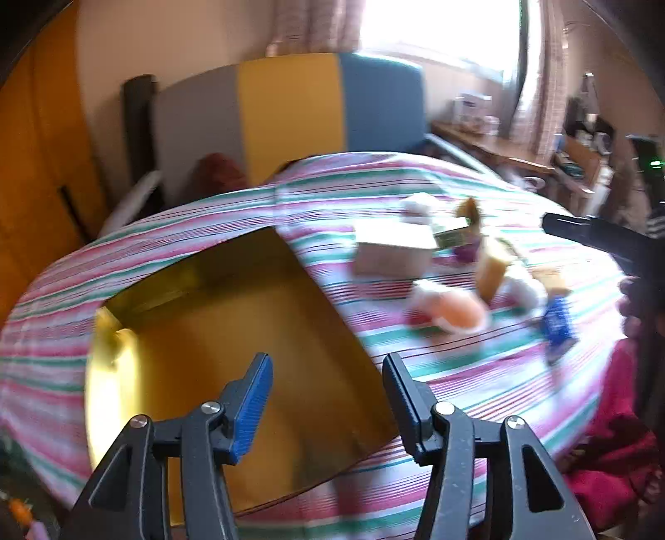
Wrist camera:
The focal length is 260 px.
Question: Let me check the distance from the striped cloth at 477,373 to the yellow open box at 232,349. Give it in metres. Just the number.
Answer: 0.263

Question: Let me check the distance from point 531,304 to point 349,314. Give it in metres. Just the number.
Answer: 0.254

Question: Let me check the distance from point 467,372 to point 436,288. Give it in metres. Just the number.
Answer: 0.099

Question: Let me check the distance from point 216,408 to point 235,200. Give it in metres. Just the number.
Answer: 0.479

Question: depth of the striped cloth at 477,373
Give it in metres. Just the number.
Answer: 0.226

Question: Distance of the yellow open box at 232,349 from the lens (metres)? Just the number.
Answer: 0.257

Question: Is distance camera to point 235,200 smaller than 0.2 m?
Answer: no

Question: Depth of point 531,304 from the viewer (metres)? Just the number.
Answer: 0.266

